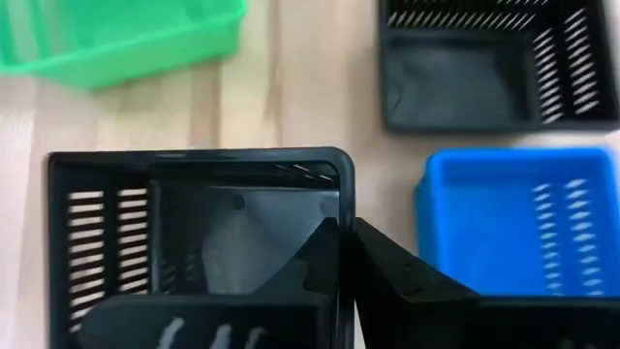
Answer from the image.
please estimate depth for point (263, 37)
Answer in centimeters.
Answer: 25.1 cm
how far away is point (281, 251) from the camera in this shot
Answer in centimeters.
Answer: 14.5 cm
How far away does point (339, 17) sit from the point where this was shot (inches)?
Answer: 10.1 in
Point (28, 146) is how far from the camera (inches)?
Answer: 9.1 in
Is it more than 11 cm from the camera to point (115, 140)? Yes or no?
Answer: Yes
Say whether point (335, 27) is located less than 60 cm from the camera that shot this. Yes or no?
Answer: Yes
